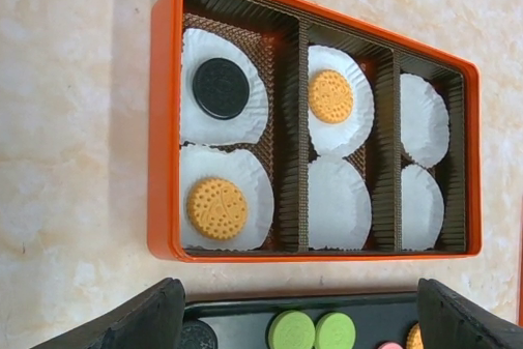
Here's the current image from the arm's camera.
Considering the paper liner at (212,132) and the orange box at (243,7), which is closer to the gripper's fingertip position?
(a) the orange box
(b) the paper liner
b

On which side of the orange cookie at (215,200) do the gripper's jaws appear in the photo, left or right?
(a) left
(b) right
b

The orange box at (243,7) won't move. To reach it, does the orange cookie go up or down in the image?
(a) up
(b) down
a

